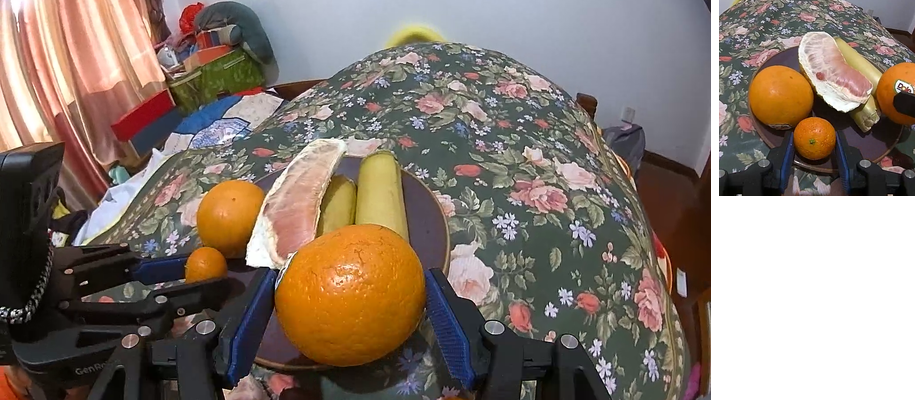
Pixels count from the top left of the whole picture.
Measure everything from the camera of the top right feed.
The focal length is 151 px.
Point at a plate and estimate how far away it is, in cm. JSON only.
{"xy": [888, 149], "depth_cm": 13.6}
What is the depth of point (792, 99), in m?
0.12
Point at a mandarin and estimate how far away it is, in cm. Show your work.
Pixel: (814, 138)
Opposite edges: (793, 138), (835, 138)
Size in pixels = 835 - 793 = 42 px
Real size ~ 3.1 cm
Distance = focal length * real size / size in pixels = 151 * 3.1 / 42 = 11.1 cm
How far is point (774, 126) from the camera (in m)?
0.13
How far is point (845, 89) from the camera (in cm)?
14.0
